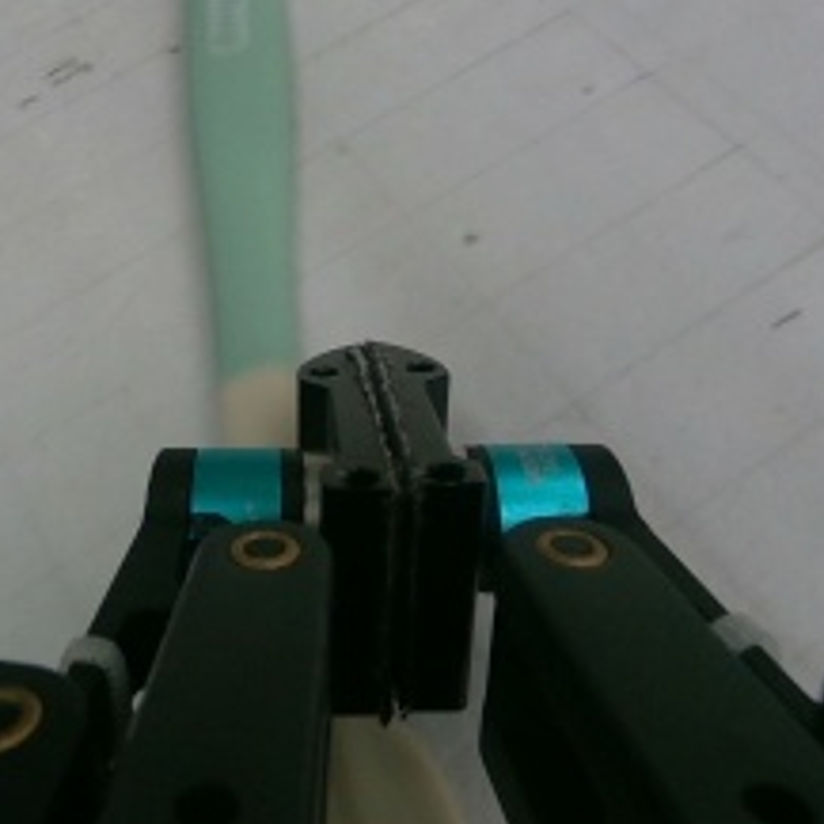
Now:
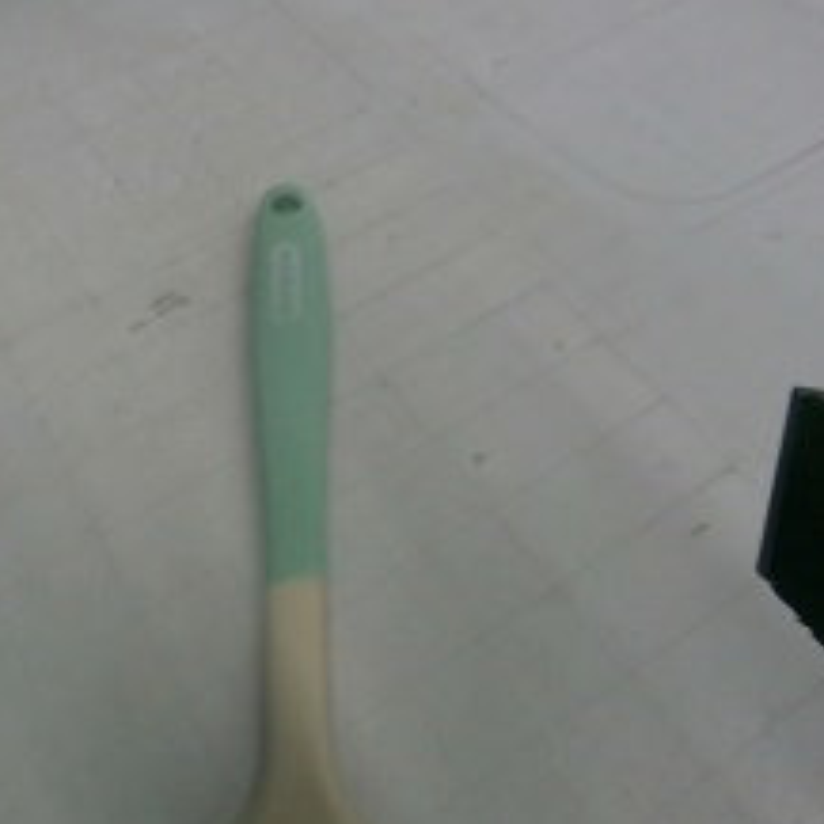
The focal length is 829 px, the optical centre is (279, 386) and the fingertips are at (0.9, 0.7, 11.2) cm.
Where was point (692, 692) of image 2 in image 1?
[777, 540]
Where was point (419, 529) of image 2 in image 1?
[388, 331]
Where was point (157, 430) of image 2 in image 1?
[44, 225]
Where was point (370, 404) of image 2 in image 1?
[325, 175]
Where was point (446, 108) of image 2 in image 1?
out of view
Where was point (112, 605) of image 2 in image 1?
out of view
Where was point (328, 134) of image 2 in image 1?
out of view
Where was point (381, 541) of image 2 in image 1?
[336, 346]
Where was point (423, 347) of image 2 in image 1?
[399, 101]
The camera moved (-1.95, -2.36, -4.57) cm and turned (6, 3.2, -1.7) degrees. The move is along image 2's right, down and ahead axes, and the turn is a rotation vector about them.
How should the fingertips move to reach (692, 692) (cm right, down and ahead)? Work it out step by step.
Match in image 1: (777, 540)
Lens distortion: small
Corrected for the turn = (777, 540) rotated by (-6, -3.2, 1.7) degrees = (722, 640)
Shift in y = 640 − 692 = -52 px
Pixels from centre = 640 − 386 = 254 px
Depth = (focal length × move down − pixels from centre × move ahead) ÷ shift = (829 × (-2.36) − 254 × (-4.57)) ÷ (-52) = (-1956.44 − (-1160.78)) ÷ (-52) = -795.66 ÷ (-52) = 15.3 cm
Right of the camera = (x − centre x) × depth ÷ focal length = (692 − 279) × 15.3 ÷ 829 = 7.6 cm
Down from the camera = (y − centre y) × depth ÷ focal length = (692 − 386) × 15.3 ÷ 829 = 5.6 cm
Offset = (right, down, depth) − fingertips = (7.6, 5.6, 15.3) − (0.9, 0.7, 11.2) = (6.7, 4.9, 4.1) cm
If I closed now, would that point be between the fingertips? no
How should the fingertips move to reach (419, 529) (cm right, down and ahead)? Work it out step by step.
Match in image 1: (388, 331)
Lens distortion: small
Corrected for the turn = (388, 331) rotated by (-6, -3.2, 1.7) degrees = (341, 421)
Shift in y = 421 − 529 = -108 px
Pixels from centre = 421 − 386 = 35 px
Depth = (focal length × move down − pixels from centre × move ahead) ÷ shift = (829 × (-2.36) − 35 × (-4.57)) ÷ (-108) = (-1956.44 − (-159.95)) ÷ (-108) = -1796.49 ÷ (-108) = 16.6 cm
Right of the camera = (x − centre x) × depth ÷ focal length = (419 − 279) × 16.6 ÷ 829 = 2.8 cm
Down from the camera = (y − centre y) × depth ÷ focal length = (529 − 386) × 16.6 ÷ 829 = 2.9 cm
Offset = (right, down, depth) − fingertips = (2.8, 2.9, 16.6) − (0.9, 0.7, 11.2) = (1.9, 2.2, 5.4) cm
If I closed now, would that point be between the fingertips? no
